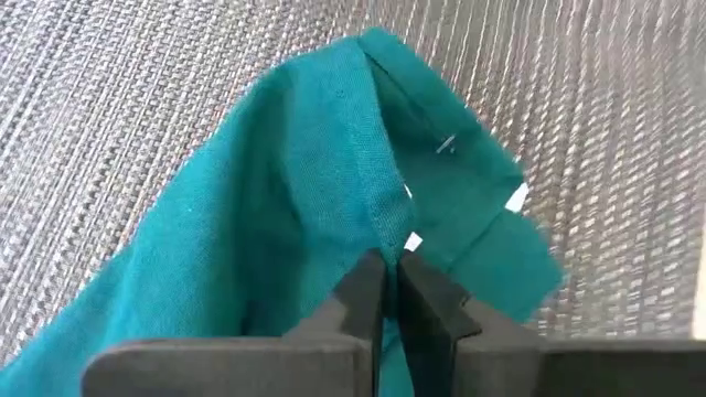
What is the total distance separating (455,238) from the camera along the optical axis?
151 millimetres

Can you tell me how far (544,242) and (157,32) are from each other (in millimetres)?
214

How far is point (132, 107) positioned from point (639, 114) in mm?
250

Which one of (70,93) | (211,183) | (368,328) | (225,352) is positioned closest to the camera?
(225,352)

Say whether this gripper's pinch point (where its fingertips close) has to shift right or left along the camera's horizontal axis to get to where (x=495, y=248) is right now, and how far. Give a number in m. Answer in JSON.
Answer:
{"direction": "right", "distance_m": 0.051}

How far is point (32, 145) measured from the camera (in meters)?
0.164

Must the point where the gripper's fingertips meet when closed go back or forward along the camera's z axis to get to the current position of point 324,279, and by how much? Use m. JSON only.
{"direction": "forward", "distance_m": 0.028}

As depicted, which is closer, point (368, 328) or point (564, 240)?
point (368, 328)

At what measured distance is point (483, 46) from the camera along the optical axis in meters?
0.185

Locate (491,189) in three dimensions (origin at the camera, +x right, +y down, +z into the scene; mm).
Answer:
(62, -6, 162)

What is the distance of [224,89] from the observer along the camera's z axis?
0.173 meters

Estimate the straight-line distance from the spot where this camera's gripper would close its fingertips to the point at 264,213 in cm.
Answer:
6.1

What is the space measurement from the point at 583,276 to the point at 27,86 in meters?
0.274

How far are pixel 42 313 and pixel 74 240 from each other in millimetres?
31

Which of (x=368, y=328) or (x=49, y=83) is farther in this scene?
(x=49, y=83)

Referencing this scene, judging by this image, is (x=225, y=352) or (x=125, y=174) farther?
(x=125, y=174)

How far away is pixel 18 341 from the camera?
144 mm

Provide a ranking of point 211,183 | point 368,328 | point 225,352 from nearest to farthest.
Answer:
point 225,352 → point 368,328 → point 211,183

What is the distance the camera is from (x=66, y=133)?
0.165 meters

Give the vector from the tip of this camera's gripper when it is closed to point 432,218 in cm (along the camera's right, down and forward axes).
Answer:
(2.3, -1.2, 4.4)

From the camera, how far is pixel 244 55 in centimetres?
17.8

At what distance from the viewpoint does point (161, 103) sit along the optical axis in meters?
0.171

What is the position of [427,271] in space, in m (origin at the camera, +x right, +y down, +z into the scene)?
(0.017, 0.017, 0.087)

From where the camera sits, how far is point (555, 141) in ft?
0.569

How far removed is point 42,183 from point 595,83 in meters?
0.271

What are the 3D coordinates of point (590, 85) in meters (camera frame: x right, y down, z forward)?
(0.121, -0.060, 0.182)

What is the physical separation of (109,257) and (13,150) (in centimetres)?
7.1
